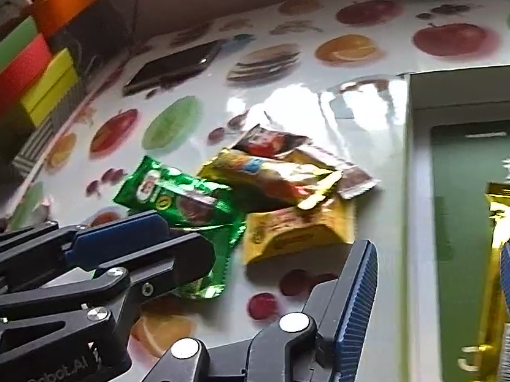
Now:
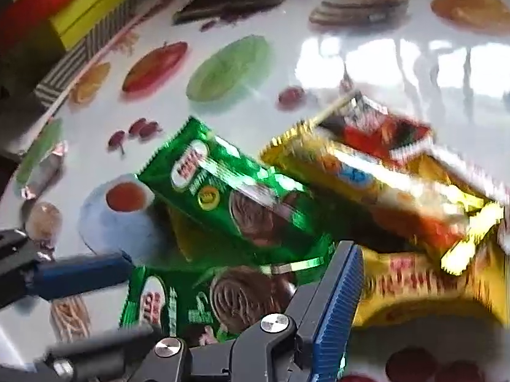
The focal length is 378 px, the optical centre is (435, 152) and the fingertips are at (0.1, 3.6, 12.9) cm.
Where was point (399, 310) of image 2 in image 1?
[280, 242]
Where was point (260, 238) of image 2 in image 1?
[198, 220]
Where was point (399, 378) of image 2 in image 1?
[287, 290]
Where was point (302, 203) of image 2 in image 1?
[223, 195]
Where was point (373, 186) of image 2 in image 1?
[261, 171]
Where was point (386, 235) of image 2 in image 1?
[275, 203]
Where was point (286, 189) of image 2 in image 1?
[212, 189]
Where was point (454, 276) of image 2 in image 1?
[308, 214]
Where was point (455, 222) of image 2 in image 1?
[308, 184]
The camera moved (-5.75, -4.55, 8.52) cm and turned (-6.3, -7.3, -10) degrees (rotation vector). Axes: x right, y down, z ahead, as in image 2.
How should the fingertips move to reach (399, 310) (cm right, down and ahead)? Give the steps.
Same point in image 1: (280, 242)
Lens distortion: significant, but it mostly cancels in the depth
With the camera's turn undone = (280, 242) rotated by (6.3, 7.3, 10) degrees = (327, 174)
Parallax in y = 174 - 310 = -136 px
Pixels from centre = 174 - 152 = 22 px
Depth = (focal length * move down - pixels from centre * move ahead) / parallax = (378 * (-4.55) - 22 * 8.52) / (-136) = (-1719.9 - 187.44) / (-136) = -1907.34 / (-136) = 14.0 cm
Right of the camera ≈ -1.4 cm
Down from the camera ≈ 6.3 cm
Offset = (right, down, depth) - fingertips = (-1.4, 6.3, 14.0) - (0.1, 3.6, 12.9) = (-1.5, 2.7, 1.1) cm
Would the fingertips close on that exact spot? no
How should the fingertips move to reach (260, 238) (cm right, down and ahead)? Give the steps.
Same point in image 1: (198, 220)
Lens distortion: significant, but it mostly cancels in the depth
With the camera's turn undone = (198, 220) rotated by (6.3, 7.3, 10) degrees = (258, 140)
Parallax in y = 140 - 238 = -98 px
Pixels from centre = 140 - 152 = -12 px
Depth = (focal length * move down - pixels from centre * move ahead) / parallax = (378 * (-4.55) - (-12) * 8.52) / (-98) = (-1719.9 - (-102.24)) / (-98) = -1617.66 / (-98) = 16.5 cm
Right of the camera ≈ -8.4 cm
Down from the camera ≈ 4.2 cm
Offset = (right, down, depth) - fingertips = (-8.4, 4.2, 16.5) - (0.1, 3.6, 12.9) = (-8.5, 0.6, 3.6) cm
Would the fingertips close on that exact spot? no
